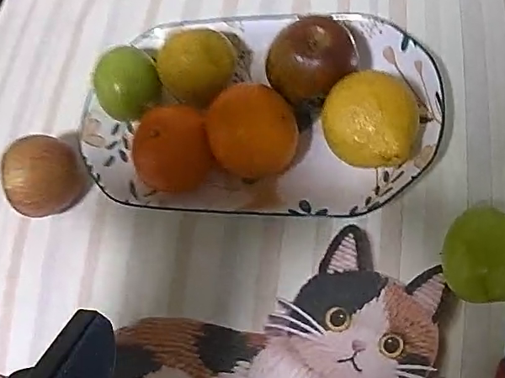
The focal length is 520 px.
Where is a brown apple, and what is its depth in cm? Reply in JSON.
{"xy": [314, 55], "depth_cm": 33.2}
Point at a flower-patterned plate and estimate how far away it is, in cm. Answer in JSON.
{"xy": [319, 183], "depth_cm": 35.6}
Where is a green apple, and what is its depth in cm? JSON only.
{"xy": [487, 263], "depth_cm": 28.3}
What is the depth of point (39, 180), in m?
0.355
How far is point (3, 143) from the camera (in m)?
0.439
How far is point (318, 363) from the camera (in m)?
0.322
